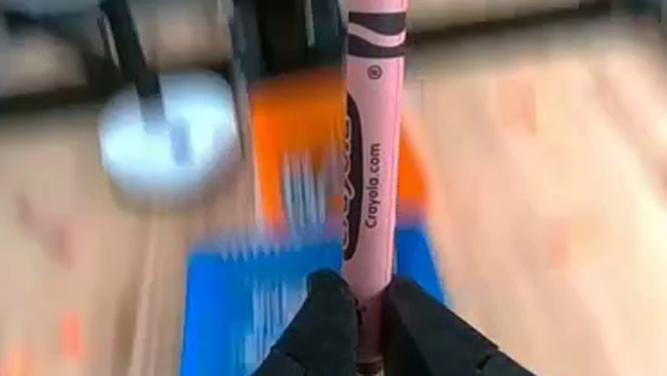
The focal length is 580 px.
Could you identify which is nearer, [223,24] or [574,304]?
[574,304]

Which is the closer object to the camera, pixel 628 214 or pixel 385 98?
pixel 385 98

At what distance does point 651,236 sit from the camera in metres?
0.418

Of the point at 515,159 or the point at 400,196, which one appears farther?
the point at 515,159

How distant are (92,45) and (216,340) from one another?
0.337 meters

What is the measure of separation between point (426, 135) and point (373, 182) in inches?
17.44

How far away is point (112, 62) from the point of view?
55.4 cm

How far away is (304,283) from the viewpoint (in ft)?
1.300

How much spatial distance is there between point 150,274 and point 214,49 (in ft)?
1.021

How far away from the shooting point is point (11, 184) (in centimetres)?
54.2

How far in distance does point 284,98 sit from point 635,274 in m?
0.306

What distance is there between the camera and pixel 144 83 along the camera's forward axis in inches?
20.61

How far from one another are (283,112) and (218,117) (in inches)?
2.78

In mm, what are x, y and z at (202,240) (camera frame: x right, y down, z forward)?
(-105, 42, 465)

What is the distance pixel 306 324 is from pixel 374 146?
0.029 metres

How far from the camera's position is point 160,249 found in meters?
0.461

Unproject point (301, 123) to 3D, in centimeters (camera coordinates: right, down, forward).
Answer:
(-2.8, -5.5, 49.7)

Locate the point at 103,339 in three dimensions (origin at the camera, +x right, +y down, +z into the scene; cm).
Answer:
(-16.3, 10.7, 40.6)

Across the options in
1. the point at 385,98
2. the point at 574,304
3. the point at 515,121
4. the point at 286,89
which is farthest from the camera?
the point at 286,89

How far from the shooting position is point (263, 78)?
1.899ft

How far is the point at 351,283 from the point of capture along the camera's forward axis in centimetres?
9.8

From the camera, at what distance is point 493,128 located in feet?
1.716

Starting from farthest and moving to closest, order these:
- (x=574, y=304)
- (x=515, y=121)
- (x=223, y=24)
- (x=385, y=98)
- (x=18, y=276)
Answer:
(x=223, y=24) > (x=515, y=121) > (x=18, y=276) > (x=574, y=304) > (x=385, y=98)
